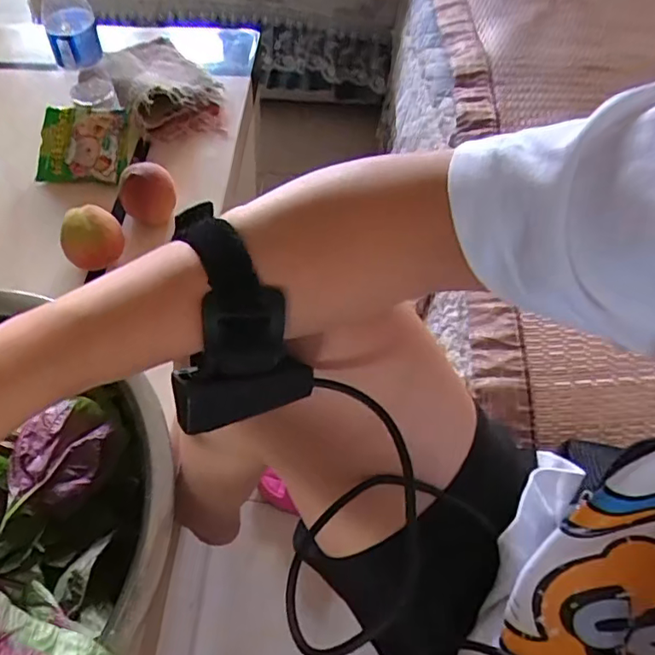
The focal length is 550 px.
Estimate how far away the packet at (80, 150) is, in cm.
75.5
